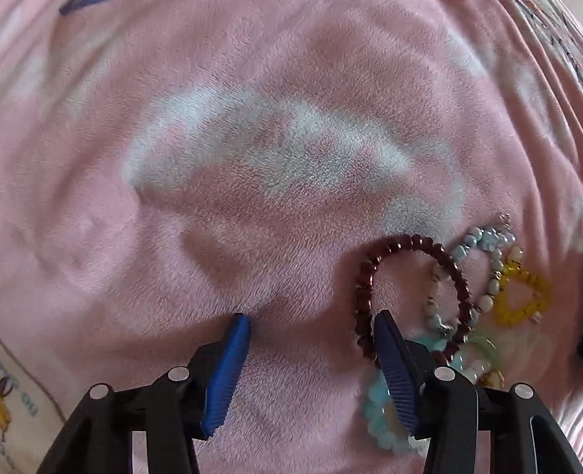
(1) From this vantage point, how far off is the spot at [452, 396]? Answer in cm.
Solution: Approximately 5.9 centimeters
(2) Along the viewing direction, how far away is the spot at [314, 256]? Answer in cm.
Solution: Approximately 11.7 centimeters
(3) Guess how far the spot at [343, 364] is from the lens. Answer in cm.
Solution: Approximately 11.7 centimeters
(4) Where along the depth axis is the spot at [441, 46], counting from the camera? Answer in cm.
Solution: Approximately 13.6 centimeters
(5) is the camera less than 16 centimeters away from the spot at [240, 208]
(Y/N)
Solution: Y
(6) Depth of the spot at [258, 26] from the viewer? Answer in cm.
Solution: Approximately 11.6 centimeters
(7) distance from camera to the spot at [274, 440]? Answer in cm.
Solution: Approximately 10.9 centimeters
